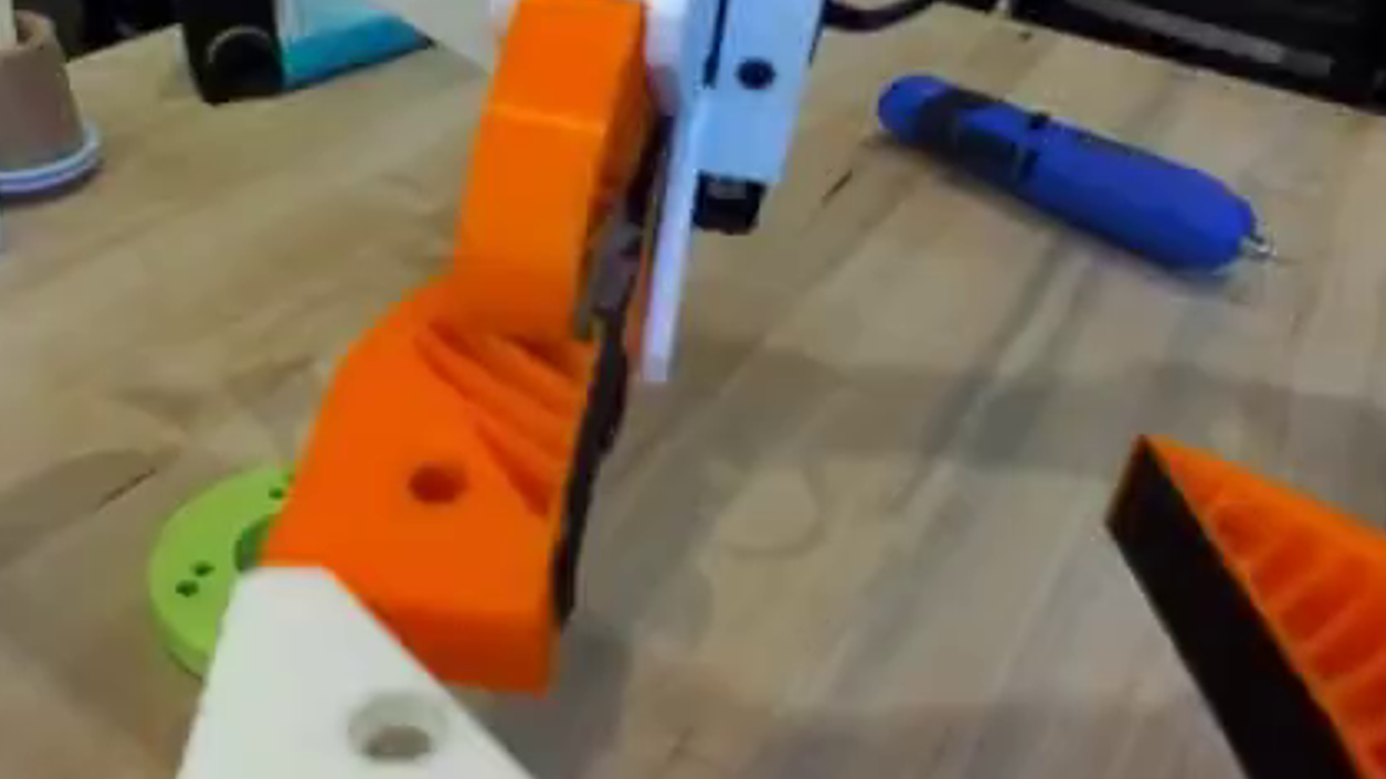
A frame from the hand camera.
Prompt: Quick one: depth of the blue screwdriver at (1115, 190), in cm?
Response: 59.2

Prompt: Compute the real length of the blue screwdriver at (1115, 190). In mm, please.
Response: 214

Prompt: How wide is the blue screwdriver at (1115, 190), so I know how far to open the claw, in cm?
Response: 4.2

